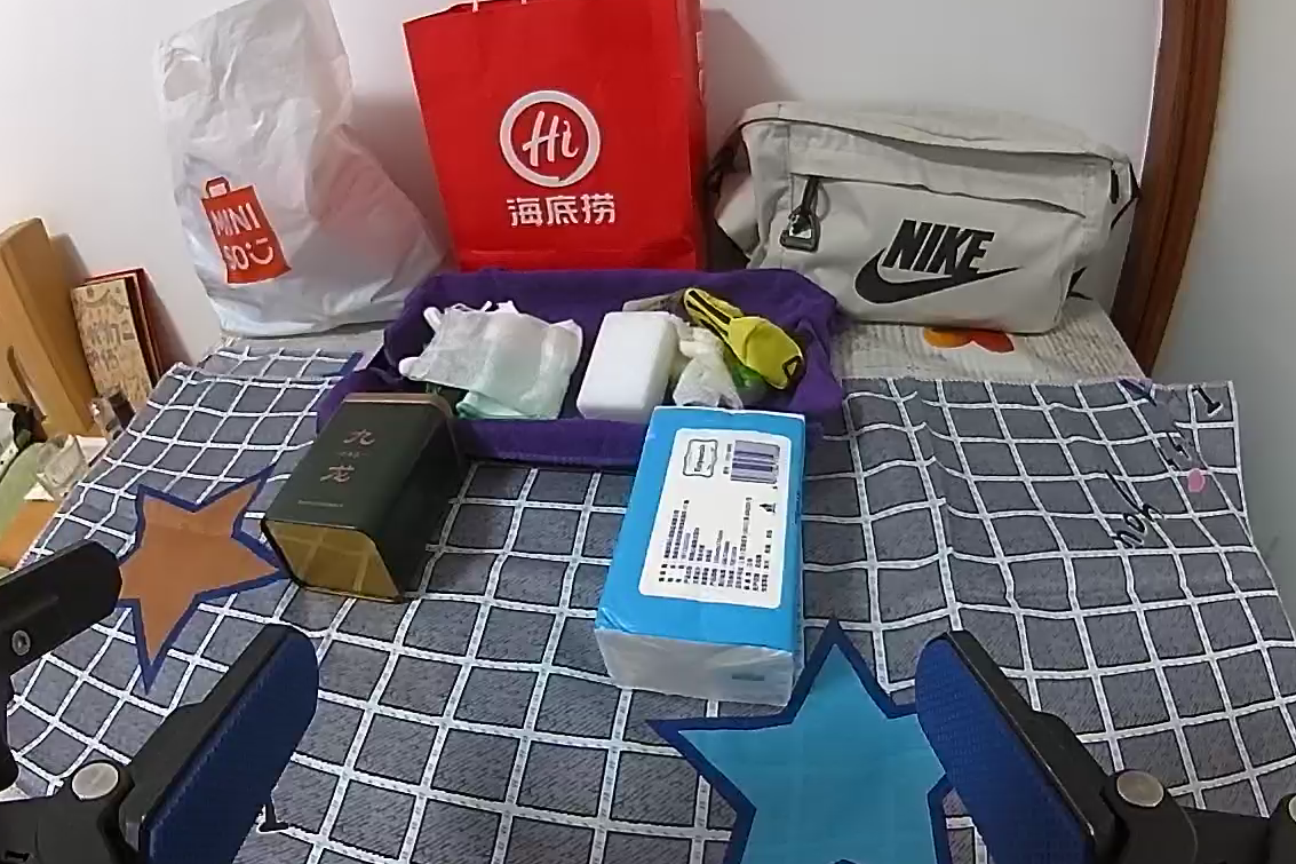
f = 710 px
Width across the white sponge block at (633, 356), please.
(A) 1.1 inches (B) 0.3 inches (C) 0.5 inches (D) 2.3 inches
D
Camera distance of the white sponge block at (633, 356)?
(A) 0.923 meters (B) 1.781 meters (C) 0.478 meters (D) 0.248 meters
C
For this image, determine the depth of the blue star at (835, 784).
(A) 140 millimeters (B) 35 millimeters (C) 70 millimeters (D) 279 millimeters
D
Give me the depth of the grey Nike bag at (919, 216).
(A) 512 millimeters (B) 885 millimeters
A
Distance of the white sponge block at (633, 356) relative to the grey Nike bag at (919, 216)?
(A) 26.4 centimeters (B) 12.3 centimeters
A
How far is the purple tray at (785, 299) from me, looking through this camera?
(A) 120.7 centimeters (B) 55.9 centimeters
B
